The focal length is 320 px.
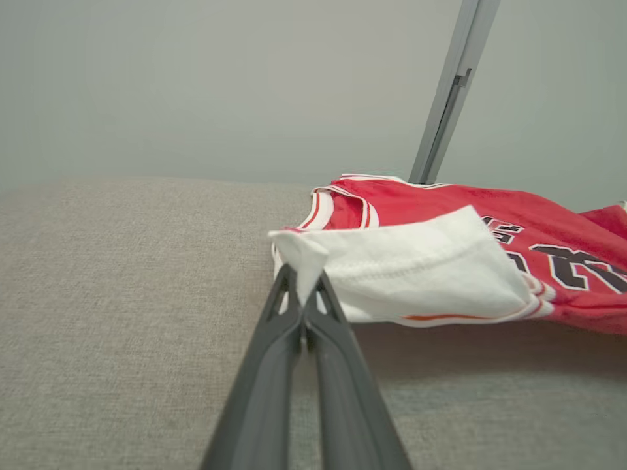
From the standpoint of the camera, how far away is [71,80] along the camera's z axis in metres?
0.58

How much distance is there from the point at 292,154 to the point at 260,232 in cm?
42.8

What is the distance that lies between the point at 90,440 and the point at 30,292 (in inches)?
5.08

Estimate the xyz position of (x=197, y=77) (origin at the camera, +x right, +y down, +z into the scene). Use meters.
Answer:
(-0.215, -0.294, 0.596)

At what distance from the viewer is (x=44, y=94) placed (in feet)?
1.93

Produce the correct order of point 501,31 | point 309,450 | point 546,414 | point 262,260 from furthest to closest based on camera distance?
point 501,31, point 262,260, point 546,414, point 309,450

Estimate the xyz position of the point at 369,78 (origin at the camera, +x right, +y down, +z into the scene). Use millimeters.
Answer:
(108, -302, 619)

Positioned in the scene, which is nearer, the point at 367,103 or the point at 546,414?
the point at 546,414

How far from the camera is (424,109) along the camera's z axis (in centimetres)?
65.9

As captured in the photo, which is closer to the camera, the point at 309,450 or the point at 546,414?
the point at 309,450

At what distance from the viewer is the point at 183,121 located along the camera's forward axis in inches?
25.01

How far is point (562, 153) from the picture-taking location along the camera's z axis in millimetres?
737

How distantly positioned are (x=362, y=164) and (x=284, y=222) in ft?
1.46

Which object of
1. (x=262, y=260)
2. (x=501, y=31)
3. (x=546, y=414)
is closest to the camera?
(x=546, y=414)

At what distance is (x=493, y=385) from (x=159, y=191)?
1.187 feet

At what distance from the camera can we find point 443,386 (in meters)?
0.18

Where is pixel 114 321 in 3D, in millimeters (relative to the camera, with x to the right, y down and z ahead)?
(-124, 54, 193)

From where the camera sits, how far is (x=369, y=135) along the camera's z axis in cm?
67.8

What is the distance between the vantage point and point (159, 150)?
66.2cm

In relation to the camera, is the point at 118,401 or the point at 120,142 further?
the point at 120,142

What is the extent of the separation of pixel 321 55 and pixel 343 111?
11.0 centimetres

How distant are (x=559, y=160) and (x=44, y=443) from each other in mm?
973

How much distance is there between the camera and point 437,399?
0.564ft
